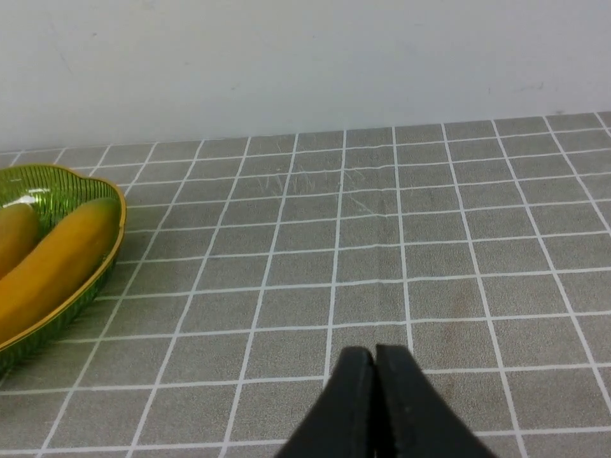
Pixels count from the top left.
- depth at the plate at (63, 184): 18.6 inches.
- depth at the point at (566, 274): 14.2 inches.
- depth at the point at (600, 220): 15.8 inches.
- depth at the point at (372, 389): 3.7 inches.
- depth at the point at (57, 95): 23.2 inches.
